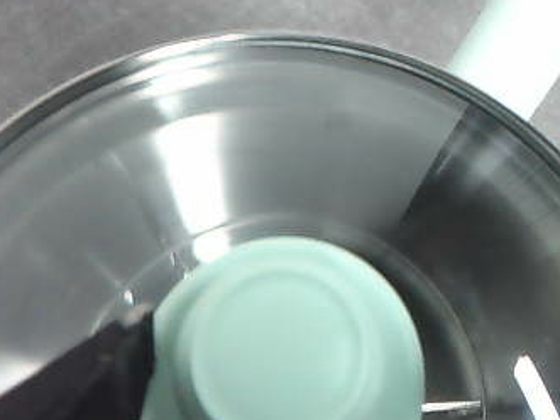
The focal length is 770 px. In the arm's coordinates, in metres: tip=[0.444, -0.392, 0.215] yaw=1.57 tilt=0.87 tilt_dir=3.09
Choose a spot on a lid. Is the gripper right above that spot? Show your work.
Lid: at (192, 151)
Spot straight below the gripper: (377, 329)
Error right in the picture ≈ -0.040 m
Error up in the picture ≈ 0.052 m
Picture right, in the arm's axes = (cos(yaw), sin(yaw)) = (cos(1.57), sin(1.57)) = (0.001, 1.000)
Picture up, in the arm's axes = (-sin(yaw), cos(yaw)) = (-1.000, 0.001)
Move = error right × picture right + error up × picture up = -0.040 × (0.001, 1.000) + 0.052 × (-1.000, 0.001) = (-0.052, -0.040) m
Target = tip + move = (0.444, -0.392) + (-0.052, -0.040) = (0.392, -0.432) m
Distance to move = √((-0.052)² + (-0.040)²) = 0.066 m
Lined up (within 0.02 m)? 0.066 ≥ 0.02, so no
